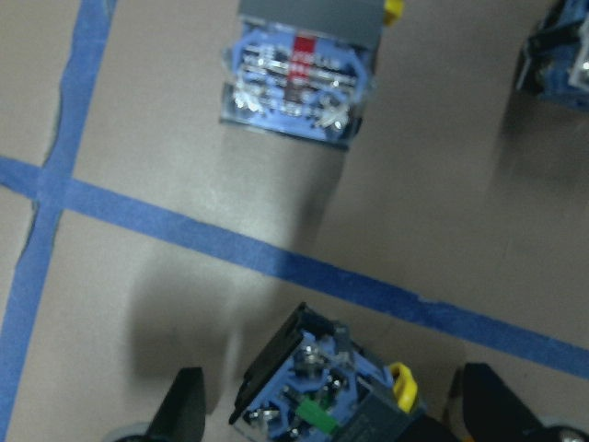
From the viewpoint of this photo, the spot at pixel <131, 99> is 12.9 centimetres away.
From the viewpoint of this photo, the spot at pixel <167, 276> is 13.8 centimetres away.
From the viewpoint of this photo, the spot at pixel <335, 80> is 10.0 centimetres away.
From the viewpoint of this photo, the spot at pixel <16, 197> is 13.3 centimetres away.
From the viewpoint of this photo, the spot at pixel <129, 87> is 12.8 centimetres away.
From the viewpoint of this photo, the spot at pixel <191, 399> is 13.1 centimetres away.
